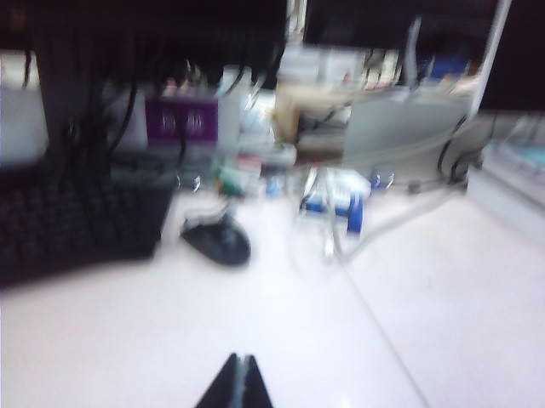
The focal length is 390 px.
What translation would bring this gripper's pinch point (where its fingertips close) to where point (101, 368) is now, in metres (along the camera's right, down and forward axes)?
(-0.143, 0.103, 0.238)

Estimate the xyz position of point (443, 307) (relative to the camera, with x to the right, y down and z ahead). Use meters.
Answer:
(0.184, 0.115, 0.436)

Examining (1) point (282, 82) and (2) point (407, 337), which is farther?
(1) point (282, 82)

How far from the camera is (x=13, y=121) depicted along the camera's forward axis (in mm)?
574

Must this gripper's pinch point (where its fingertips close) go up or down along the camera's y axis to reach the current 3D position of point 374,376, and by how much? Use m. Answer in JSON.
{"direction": "down", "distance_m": 0.115}

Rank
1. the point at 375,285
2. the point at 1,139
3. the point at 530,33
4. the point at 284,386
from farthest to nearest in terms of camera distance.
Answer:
1. the point at 1,139
2. the point at 530,33
3. the point at 375,285
4. the point at 284,386

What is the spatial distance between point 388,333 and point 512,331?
5.33 inches

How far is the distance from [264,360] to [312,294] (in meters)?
0.108

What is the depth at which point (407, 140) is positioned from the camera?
725 mm

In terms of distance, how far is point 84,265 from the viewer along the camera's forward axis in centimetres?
44.0

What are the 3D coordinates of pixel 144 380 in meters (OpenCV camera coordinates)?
(-0.114, 0.147, 0.326)

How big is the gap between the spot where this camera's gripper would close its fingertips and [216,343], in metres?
0.291

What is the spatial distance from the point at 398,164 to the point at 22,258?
61.6 centimetres

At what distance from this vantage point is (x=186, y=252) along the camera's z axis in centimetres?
49.0

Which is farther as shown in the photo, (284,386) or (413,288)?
(413,288)

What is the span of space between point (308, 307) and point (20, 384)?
267 millimetres

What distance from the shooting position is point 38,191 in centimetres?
48.8

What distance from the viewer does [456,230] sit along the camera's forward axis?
1.955 feet

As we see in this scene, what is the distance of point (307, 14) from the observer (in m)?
0.754

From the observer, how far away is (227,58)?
679 mm

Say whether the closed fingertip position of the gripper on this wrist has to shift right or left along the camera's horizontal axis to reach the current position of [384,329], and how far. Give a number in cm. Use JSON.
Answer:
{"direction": "right", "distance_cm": 11.7}

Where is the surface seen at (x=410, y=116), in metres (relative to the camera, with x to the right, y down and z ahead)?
(0.238, -0.162, 0.703)

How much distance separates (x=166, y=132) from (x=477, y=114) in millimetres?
477

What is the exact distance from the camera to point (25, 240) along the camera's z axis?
417 mm

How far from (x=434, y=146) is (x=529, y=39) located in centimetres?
24.5

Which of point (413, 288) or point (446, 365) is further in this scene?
point (413, 288)

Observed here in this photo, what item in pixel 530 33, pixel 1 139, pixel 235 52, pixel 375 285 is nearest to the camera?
pixel 375 285
